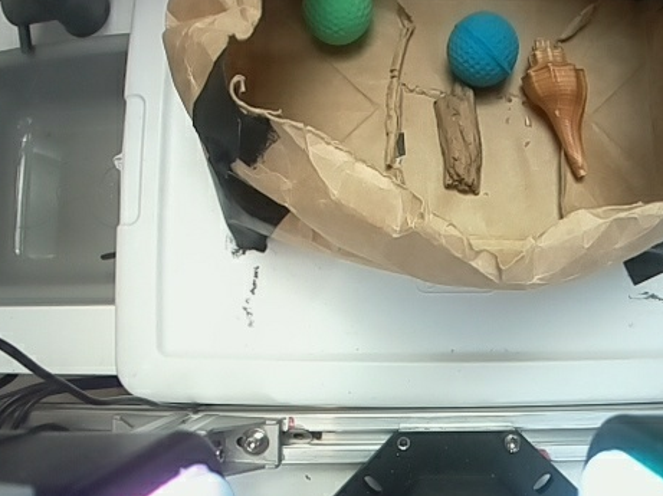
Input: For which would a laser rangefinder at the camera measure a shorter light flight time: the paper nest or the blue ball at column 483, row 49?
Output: the paper nest
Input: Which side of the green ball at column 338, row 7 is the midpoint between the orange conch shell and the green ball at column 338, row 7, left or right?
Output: right
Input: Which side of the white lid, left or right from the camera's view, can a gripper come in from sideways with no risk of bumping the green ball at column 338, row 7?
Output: right
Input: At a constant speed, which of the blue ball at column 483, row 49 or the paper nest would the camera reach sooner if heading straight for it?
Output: the paper nest
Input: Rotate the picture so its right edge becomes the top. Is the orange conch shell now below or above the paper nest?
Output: above
